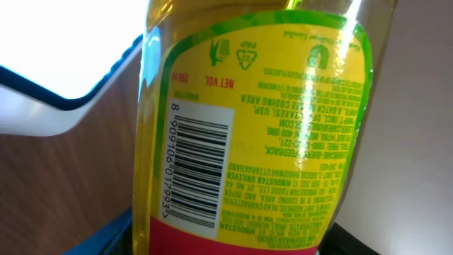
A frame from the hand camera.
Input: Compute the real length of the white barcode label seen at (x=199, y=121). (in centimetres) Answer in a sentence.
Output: Lengthwise, the white barcode label seen at (x=199, y=121) comes in at around 3.2 centimetres.
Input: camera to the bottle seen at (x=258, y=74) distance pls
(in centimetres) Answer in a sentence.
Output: The distance between the lens and the bottle seen at (x=258, y=74) is 5.1 centimetres.
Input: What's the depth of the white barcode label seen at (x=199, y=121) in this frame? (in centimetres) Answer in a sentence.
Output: From where the picture was taken, the white barcode label seen at (x=199, y=121) is about 5.4 centimetres away.
